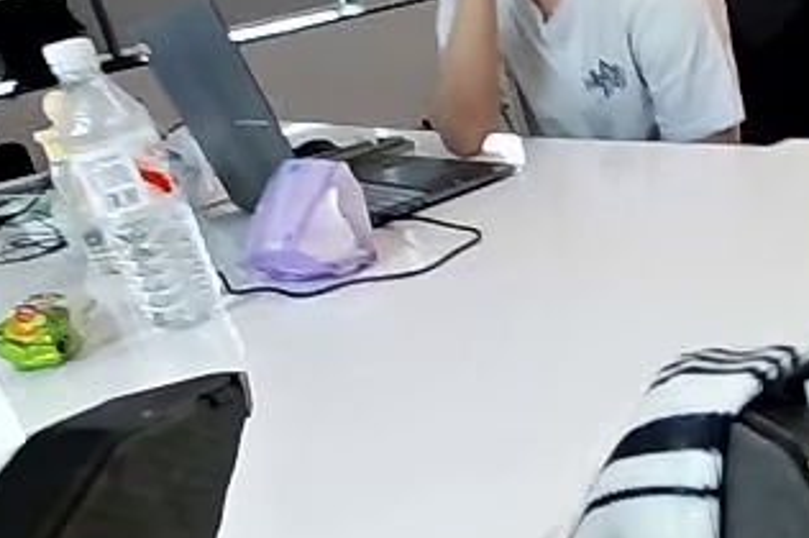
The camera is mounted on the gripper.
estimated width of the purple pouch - 104 mm
